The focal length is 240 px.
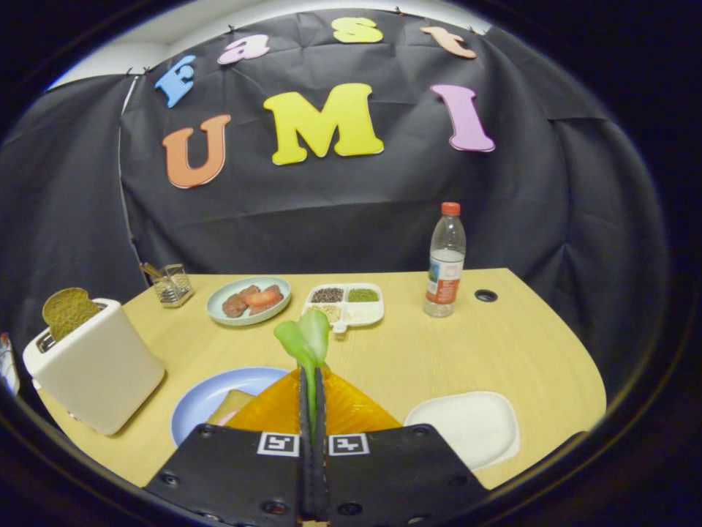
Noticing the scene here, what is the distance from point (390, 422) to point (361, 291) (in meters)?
0.44

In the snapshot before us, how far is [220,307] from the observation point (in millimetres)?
467

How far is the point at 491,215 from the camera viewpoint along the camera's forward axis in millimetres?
671

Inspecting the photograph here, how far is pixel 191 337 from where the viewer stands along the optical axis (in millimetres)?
362

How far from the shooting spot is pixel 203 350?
1.075ft

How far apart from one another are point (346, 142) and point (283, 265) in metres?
0.51

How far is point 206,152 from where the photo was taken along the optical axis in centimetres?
63.8

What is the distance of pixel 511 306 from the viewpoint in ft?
1.40

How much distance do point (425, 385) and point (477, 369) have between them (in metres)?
0.09

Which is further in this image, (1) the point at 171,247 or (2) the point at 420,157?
(1) the point at 171,247

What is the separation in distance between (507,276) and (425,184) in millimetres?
396

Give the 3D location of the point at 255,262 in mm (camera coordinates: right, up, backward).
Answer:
(-337, 6, -788)

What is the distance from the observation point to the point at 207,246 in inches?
30.05

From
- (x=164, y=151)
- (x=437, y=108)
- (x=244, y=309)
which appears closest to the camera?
(x=244, y=309)

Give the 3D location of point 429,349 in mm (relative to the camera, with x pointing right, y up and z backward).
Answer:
(129, -154, -338)

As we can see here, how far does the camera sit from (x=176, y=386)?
23.2 centimetres

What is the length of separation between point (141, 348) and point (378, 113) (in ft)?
2.83

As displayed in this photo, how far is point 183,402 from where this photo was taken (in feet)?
0.60

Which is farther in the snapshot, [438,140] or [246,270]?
[246,270]

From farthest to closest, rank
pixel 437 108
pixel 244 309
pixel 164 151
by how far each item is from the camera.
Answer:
pixel 164 151, pixel 437 108, pixel 244 309

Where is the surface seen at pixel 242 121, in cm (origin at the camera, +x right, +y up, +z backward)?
(-35.1, 57.2, -60.1)

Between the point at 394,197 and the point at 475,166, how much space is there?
30.7 cm

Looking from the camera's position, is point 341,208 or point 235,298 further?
point 341,208
